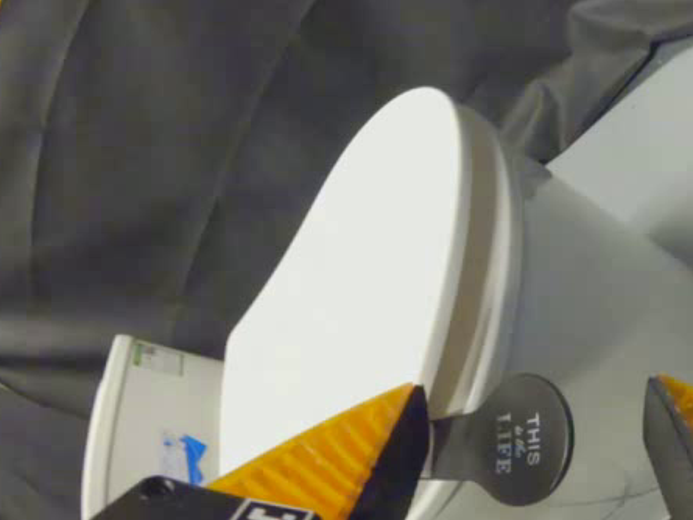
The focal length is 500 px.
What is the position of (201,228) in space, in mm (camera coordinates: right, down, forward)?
(-333, -68, 1100)

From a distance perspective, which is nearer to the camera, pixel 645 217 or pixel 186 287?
pixel 645 217

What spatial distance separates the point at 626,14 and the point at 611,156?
0.32m

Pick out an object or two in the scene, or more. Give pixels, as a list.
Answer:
- toilet bowl (619,309)
- toilet lid (362,277)

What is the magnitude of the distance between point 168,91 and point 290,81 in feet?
0.82

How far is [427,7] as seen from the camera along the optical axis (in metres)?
0.81

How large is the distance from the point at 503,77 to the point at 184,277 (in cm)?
89.9

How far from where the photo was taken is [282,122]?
0.96 meters

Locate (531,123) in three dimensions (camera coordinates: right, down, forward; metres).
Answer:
(0.391, -0.338, 0.992)

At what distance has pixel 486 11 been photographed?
0.81m

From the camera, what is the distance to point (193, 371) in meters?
0.63

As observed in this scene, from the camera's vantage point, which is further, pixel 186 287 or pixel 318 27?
pixel 186 287

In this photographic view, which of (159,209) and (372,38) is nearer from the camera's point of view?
(372,38)

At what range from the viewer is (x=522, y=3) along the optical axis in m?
0.79

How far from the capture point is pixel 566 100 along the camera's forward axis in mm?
913

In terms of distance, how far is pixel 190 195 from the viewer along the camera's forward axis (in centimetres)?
104.4

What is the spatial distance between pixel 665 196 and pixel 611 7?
45.9cm

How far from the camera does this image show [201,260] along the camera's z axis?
3.796 feet
